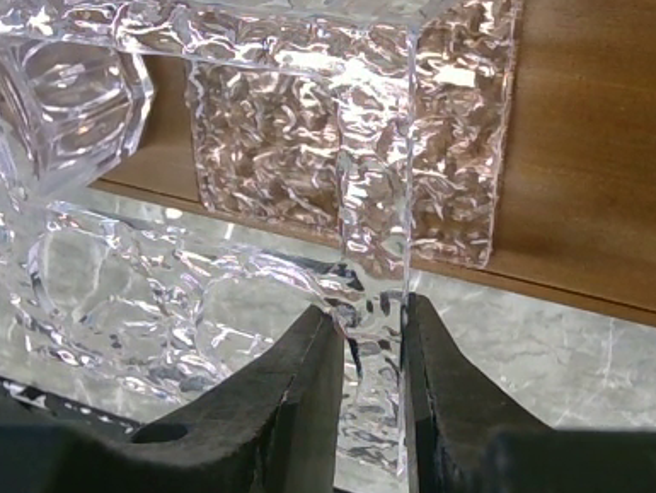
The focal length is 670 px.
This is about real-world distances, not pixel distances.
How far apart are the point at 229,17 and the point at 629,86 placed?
10.6 cm

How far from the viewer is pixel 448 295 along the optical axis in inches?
9.68

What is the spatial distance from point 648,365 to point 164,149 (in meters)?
0.18

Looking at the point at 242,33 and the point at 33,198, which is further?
the point at 33,198

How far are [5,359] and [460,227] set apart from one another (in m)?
0.30

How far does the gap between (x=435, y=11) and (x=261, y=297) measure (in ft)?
0.20

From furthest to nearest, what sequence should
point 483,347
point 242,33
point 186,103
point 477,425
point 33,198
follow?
1. point 483,347
2. point 186,103
3. point 33,198
4. point 242,33
5. point 477,425

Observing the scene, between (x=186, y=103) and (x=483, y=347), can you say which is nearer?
(x=186, y=103)

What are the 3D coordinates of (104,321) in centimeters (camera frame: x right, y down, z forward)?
(-5.0, 1.7, 15.6)

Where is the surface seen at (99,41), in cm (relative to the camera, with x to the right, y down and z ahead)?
(-3.8, -3.4, 11.5)

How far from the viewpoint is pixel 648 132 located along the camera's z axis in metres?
0.16

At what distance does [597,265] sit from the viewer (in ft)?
0.61

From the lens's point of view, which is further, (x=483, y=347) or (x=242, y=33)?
(x=483, y=347)

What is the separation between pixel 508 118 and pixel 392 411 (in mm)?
87

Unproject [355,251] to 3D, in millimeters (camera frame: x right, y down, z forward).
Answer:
(5, 1, 116)

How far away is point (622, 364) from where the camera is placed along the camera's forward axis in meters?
0.23

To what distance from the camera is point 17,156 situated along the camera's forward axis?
14.2 cm

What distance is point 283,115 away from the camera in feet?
0.66

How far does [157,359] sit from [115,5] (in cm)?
7.8

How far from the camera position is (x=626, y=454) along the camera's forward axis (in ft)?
0.10

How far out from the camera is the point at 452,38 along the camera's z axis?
0.551ft

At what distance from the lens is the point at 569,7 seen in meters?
0.16

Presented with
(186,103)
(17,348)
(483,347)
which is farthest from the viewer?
(17,348)
